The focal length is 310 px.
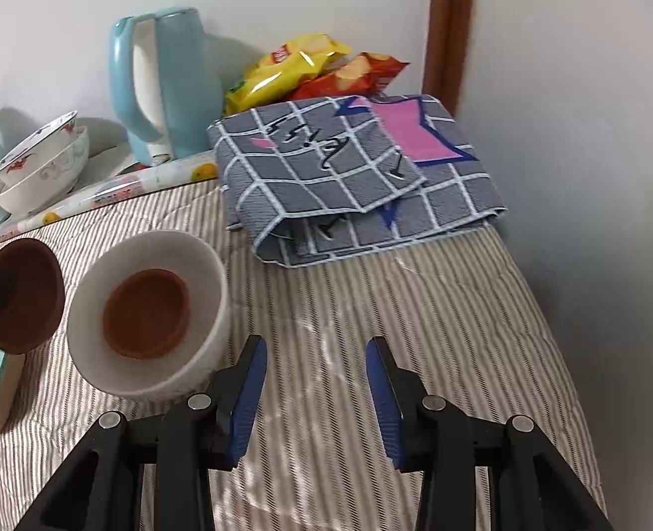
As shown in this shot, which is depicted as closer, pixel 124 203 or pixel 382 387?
pixel 382 387

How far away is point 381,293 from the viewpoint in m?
0.240

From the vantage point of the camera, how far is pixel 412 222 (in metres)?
0.273

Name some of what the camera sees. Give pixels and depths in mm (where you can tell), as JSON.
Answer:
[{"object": "grey checked cloth", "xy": [360, 176], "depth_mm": 276}, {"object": "white bowl", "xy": [204, 317], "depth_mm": 194}, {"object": "brown saucer", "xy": [25, 298]}]

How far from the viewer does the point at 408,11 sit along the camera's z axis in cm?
36.7

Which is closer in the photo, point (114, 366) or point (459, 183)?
point (114, 366)

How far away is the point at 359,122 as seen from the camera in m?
0.286

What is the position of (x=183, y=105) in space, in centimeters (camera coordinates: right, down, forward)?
(-16.7, -18.9, 29.7)

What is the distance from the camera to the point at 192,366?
0.142 metres

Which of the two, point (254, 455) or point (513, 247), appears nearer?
point (254, 455)

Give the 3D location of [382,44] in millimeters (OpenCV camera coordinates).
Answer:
(98, -373, 414)

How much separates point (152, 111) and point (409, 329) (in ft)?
1.137

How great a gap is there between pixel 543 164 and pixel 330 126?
0.279 meters

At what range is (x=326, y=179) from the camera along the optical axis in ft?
0.873

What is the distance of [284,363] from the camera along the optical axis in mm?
203

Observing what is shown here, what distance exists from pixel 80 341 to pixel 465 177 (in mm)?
348

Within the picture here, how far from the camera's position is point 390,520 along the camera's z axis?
13.7cm

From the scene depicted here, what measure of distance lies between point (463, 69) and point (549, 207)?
27.8cm
